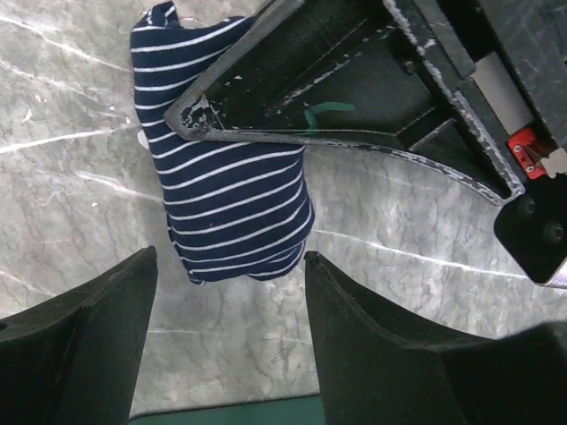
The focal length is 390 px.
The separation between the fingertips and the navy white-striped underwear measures 1.0 inches.
